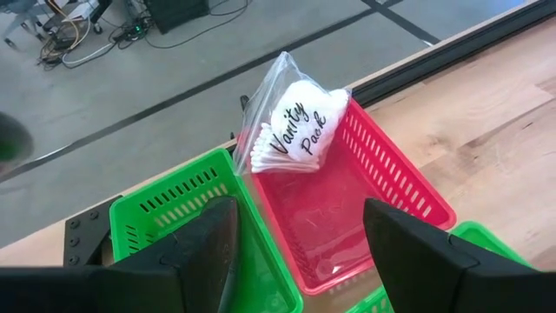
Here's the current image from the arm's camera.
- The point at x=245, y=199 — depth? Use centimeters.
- Roughly 21.8cm
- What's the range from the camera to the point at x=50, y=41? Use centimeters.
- Roughly 282.9cm
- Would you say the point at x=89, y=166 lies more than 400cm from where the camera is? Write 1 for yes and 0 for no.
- 0
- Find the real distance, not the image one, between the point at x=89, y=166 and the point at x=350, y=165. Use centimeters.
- Roughly 185.9cm
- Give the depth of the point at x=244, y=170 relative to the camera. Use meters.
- Roughly 0.223m
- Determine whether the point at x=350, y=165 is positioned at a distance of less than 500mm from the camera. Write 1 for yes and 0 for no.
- 1
